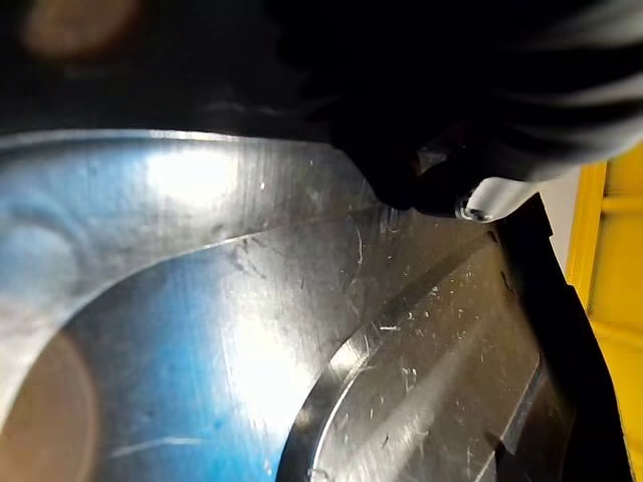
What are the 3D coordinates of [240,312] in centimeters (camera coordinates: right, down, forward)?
(-2.7, 1.9, 9.0)

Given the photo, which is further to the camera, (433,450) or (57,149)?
(433,450)

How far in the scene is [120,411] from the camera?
82mm

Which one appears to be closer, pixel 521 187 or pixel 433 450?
pixel 521 187

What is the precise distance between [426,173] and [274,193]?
5.9 cm

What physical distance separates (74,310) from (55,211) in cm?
2.4

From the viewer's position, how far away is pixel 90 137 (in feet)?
0.23

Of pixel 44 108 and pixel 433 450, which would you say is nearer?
pixel 44 108

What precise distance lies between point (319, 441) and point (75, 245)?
87 millimetres

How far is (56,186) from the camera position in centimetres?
6.6

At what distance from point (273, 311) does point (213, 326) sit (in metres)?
0.02

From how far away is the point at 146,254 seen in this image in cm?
7.4

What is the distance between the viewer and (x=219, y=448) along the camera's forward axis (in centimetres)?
8.4

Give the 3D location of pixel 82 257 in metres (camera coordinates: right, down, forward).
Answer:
(-0.056, 0.002, 0.068)

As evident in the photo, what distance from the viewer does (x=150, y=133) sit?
0.08m

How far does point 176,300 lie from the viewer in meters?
0.08

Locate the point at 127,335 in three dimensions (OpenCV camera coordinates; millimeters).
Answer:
(-51, 22, 75)

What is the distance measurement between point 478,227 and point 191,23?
0.15 meters

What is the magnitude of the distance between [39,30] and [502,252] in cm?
21.3

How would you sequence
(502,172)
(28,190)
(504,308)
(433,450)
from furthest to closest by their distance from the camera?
(504,308), (433,450), (502,172), (28,190)

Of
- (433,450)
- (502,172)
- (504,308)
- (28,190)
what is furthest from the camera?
(504,308)

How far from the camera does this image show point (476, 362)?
0.17 meters

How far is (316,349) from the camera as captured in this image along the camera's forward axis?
0.10m
